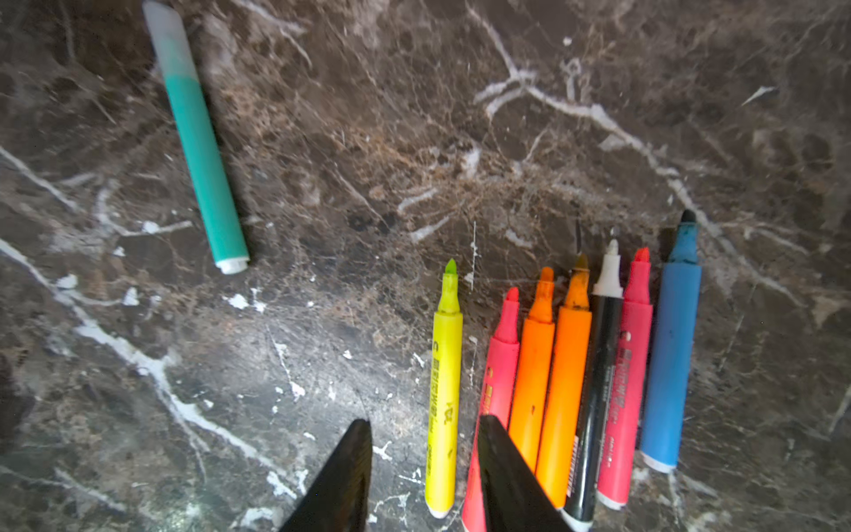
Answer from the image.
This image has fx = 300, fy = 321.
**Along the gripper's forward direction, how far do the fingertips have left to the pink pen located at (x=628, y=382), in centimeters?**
about 4.6 cm

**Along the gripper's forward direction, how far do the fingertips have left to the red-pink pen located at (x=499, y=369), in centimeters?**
about 5.1 cm

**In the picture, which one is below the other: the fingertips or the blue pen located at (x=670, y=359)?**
the fingertips

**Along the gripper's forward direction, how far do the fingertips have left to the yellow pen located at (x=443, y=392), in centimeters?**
about 4.6 cm

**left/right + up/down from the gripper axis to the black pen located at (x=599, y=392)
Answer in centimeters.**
right by 8.7 cm, down by 3.2 cm

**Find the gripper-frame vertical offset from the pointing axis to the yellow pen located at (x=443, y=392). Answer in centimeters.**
down by 3.4 cm

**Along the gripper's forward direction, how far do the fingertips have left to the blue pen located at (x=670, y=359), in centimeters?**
about 5.1 cm

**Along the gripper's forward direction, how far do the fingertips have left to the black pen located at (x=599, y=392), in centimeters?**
about 4.5 cm

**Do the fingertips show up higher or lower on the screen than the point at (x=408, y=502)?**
higher

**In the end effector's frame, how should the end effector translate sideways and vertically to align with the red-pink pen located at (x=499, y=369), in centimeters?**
right by 3.7 cm, down by 2.4 cm

